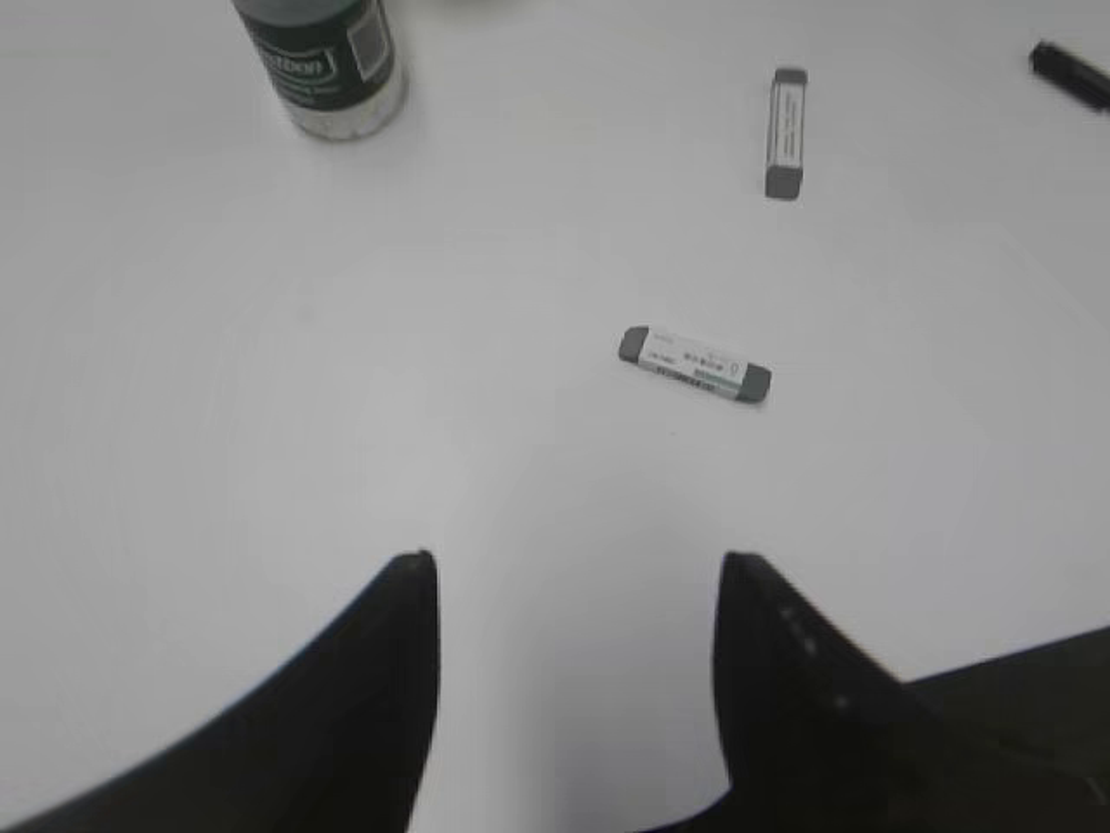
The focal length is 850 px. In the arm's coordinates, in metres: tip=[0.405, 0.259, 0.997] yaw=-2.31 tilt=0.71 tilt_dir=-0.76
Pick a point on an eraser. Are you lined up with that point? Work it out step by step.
Eraser: pixel (694, 365)
Spot straight below the gripper: (555, 674)
Offset right in the image ≈ 0.059 m
Offset up in the image ≈ 0.124 m
Image right, in the arm's axes = (cos(yaw), sin(yaw)) = (cos(-2.31), sin(-2.31)) = (-0.674, -0.739)
Image up, in the arm's axes = (-sin(yaw), cos(yaw)) = (0.739, -0.674)
Move = offset right × image right + offset up × image up = 0.059 × (-0.674, -0.739) + 0.124 × (0.739, -0.674) = (0.052, -0.127) m
New position = tip + move = (0.405, 0.259) + (0.052, -0.127) = (0.457, 0.132) m
Length of the move = √(0.052² + (-0.127)²) = 0.137 m
Lined up (within 0.02 m)? 0.137 ≥ 0.02, so no
